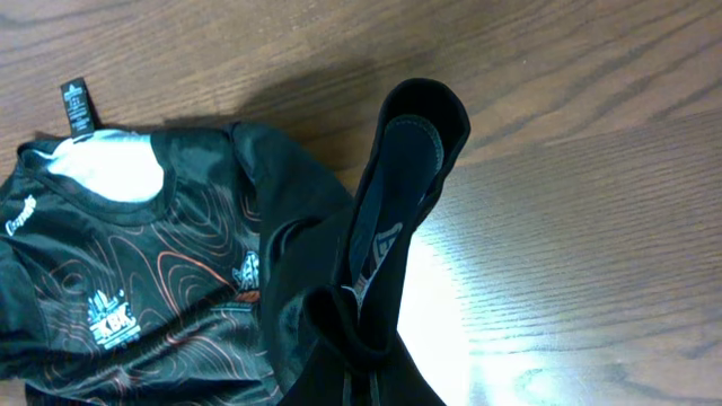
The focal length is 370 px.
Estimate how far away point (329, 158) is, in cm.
30.1
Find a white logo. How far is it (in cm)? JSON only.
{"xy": [20, 219], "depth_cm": 39.3}
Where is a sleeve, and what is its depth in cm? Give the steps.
Location: (24, 340)
Opposite edges: (23, 266), (23, 377)
Apparent size = 377 − 266 = 111 px
Real size ≈ 13.0 cm
Depth = focal length × real size ÷ apparent size = 370 × 13.0 ÷ 111 = 43.3 cm
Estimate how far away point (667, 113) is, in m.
0.24
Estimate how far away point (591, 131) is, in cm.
25.0
